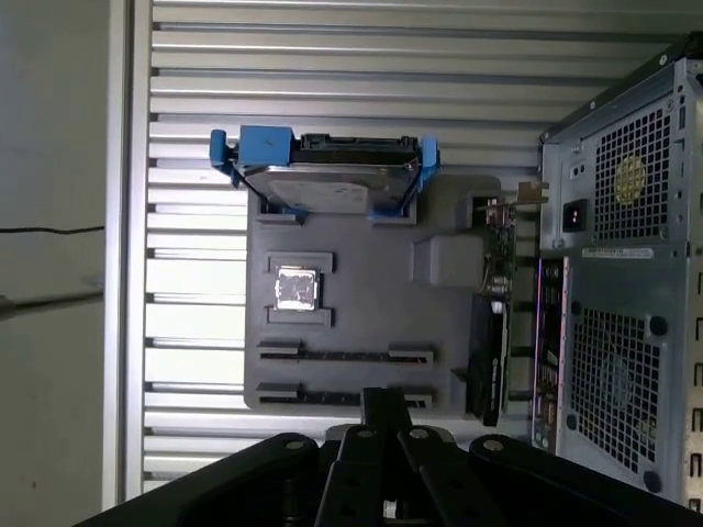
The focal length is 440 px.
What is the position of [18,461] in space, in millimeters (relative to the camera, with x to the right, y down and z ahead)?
(-909, 527, 1170)

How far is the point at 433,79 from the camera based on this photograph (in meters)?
0.38

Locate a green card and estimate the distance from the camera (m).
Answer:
(489, 320), 0.301 m

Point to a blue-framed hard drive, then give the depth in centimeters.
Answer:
[320,175], 23.3 centimeters

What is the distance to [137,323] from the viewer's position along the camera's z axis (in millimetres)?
378

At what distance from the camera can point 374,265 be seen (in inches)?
14.55

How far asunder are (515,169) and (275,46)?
0.772ft

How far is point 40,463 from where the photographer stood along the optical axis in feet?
3.83

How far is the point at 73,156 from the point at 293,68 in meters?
1.09

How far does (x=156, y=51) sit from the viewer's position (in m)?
0.38

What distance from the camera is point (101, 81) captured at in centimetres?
118.1

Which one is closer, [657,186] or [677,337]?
[677,337]

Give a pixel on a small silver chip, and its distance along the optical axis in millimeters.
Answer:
(297, 288), 359 millimeters

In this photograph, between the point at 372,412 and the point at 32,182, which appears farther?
the point at 32,182

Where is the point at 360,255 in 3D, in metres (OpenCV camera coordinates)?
(0.007, -0.011, 0.370)

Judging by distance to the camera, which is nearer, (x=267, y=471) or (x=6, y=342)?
(x=267, y=471)

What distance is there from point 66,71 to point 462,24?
124.0cm

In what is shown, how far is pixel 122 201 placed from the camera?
1.233 ft

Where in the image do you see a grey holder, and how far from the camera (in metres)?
(363,296), 0.370 metres

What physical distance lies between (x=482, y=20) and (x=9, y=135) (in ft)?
4.41

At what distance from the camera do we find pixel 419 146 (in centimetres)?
22.3
